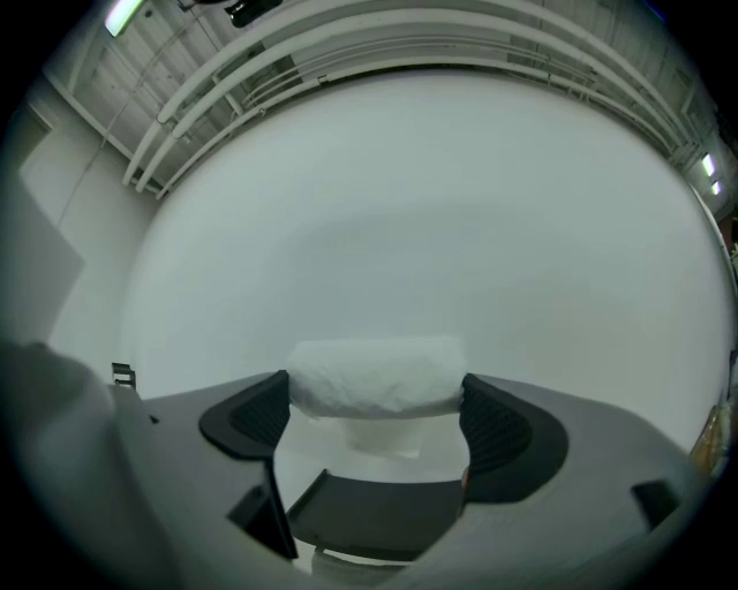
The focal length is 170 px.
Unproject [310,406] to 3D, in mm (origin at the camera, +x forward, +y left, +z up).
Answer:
(78, 31, -60)

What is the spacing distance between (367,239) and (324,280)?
0.083 m

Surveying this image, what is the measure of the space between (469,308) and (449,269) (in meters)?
0.055

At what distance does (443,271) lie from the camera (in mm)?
208

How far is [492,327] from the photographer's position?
17.7cm

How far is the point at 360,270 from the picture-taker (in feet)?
0.754

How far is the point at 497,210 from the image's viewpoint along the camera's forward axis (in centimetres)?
21.2

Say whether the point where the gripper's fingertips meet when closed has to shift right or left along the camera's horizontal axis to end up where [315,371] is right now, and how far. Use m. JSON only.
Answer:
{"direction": "left", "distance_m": 0.021}

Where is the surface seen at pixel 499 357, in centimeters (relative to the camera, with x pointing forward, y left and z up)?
(16.5, -14.8, -7.6)

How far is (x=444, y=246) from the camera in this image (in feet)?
0.707

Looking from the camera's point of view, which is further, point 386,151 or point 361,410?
point 386,151

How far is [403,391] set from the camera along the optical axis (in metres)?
0.074

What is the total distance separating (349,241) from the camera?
0.794ft

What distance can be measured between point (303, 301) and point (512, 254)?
29.5 centimetres

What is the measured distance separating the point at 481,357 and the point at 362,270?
180 millimetres

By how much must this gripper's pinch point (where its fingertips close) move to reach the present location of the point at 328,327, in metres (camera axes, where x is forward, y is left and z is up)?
(0.111, 0.048, 0.006)

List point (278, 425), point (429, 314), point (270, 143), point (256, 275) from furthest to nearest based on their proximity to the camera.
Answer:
point (270, 143), point (256, 275), point (429, 314), point (278, 425)

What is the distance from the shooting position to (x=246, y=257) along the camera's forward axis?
0.910 ft

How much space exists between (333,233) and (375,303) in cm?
12.4

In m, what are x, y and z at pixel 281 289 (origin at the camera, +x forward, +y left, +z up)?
(0.246, 0.134, 0.003)

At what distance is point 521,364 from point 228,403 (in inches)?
10.00

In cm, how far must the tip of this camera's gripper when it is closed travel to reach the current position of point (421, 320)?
11.4

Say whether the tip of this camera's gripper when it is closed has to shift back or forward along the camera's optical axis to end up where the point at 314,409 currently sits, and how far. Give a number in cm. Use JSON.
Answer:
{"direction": "back", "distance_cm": 2.8}

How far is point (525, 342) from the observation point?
0.162 m

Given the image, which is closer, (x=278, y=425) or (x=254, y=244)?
(x=278, y=425)

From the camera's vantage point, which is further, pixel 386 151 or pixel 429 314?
pixel 386 151

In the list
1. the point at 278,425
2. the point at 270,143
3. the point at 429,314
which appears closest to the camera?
the point at 278,425
